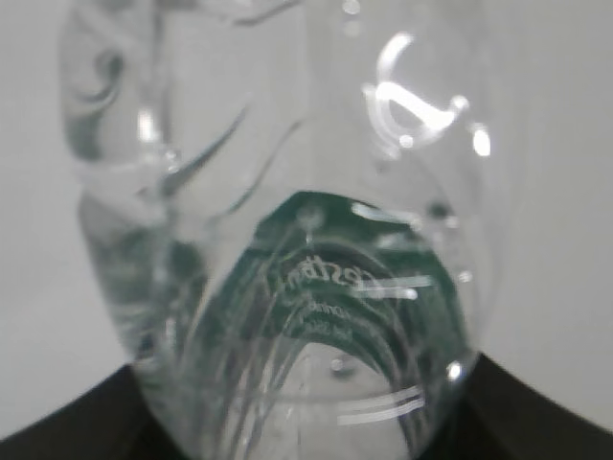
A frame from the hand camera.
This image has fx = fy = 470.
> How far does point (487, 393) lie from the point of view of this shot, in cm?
7.5 centimeters.
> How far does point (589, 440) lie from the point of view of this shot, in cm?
6.2 centimeters.
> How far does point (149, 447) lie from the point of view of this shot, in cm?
6.8 centimeters.
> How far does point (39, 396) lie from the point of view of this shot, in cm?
26.4 centimeters.
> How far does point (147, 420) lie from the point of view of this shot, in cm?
6.9 centimeters.
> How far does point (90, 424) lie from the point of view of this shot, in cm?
6.7 centimeters.
